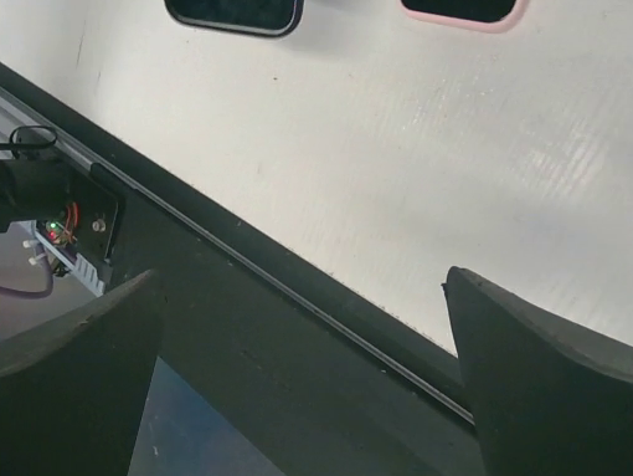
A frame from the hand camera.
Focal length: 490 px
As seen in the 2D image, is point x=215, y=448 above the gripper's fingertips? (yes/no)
No.

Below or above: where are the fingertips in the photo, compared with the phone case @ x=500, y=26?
Below.

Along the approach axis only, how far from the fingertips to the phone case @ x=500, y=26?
Approx. 0.170 m.

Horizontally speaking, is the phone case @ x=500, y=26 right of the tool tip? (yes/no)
Yes.

